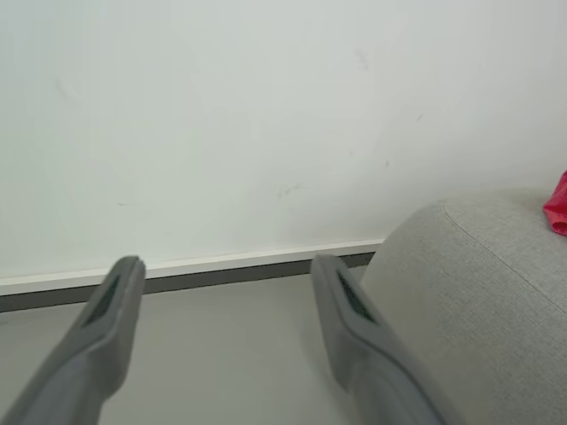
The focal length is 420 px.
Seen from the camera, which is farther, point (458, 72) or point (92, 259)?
point (458, 72)

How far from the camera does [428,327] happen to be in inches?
20.77

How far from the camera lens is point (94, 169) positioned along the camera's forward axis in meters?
0.566

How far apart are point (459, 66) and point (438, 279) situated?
419mm

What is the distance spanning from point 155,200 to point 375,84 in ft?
1.301

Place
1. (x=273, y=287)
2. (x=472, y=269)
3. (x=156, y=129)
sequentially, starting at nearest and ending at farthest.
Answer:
(x=472, y=269) < (x=156, y=129) < (x=273, y=287)

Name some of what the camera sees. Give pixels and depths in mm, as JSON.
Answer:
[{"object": "light-grey seat", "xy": [560, 371], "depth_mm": 412}]

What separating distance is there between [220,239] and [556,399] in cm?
51.4

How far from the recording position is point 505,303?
0.465m

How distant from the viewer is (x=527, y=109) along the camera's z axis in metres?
0.901

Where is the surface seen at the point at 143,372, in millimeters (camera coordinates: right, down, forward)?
(-215, 249, 611)

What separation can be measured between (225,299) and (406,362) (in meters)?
0.737

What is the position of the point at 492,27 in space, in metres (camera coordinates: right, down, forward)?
(0.336, -0.301, 0.742)

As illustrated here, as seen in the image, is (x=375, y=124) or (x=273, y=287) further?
(x=273, y=287)

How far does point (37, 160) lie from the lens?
52.1cm

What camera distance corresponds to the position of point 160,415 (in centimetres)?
56.1

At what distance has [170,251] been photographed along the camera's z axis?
713 mm

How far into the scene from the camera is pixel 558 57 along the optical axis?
852 millimetres
